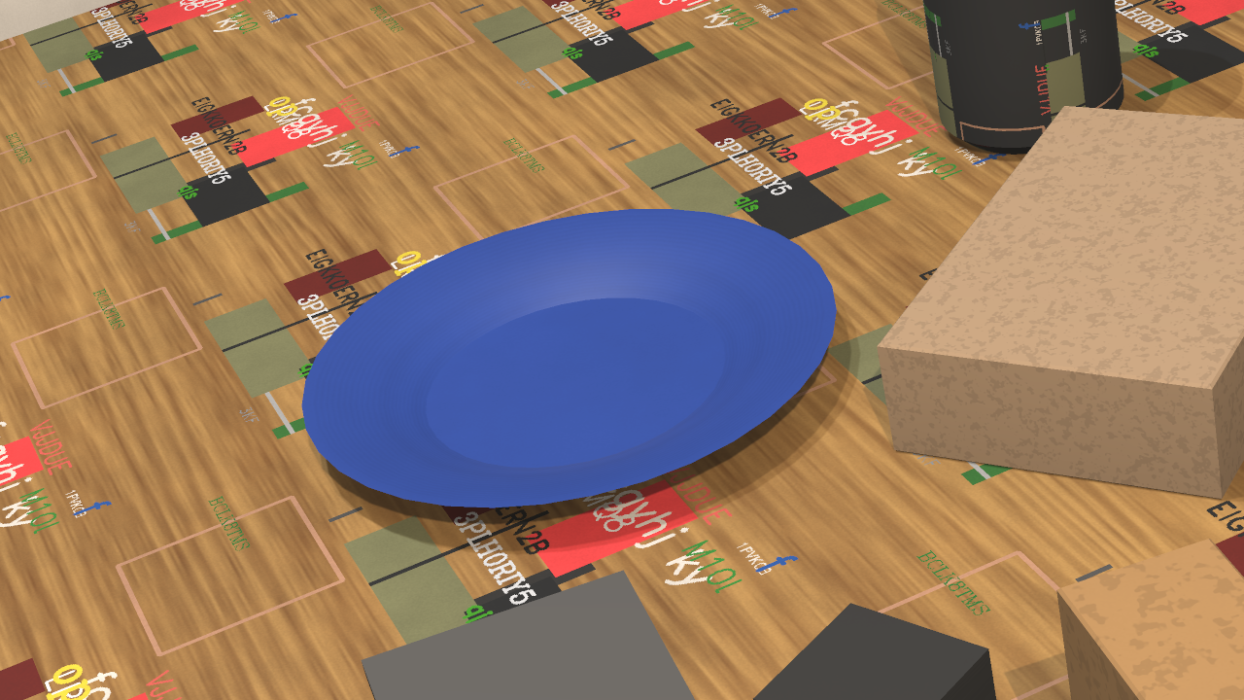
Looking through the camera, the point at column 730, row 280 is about 86 centimeters away.
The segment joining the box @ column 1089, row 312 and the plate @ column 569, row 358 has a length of 18 centimeters.
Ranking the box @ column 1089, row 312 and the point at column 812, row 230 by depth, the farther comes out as the point at column 812, row 230.
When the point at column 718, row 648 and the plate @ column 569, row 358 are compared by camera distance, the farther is the plate @ column 569, row 358.
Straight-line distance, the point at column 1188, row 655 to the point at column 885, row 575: 18 centimeters.
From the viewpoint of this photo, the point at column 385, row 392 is 85 centimeters away.
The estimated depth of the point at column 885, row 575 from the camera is 73 centimeters.
